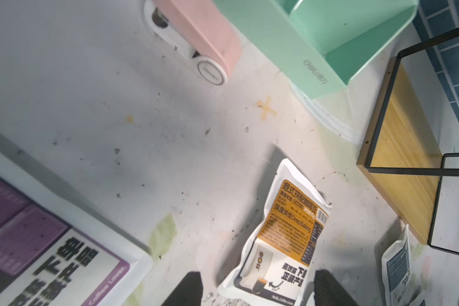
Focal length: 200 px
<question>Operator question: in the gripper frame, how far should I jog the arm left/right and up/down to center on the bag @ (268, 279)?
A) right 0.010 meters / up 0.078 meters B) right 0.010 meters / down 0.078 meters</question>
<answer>B)</answer>
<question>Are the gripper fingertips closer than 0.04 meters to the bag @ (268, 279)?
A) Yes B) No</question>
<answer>B)</answer>
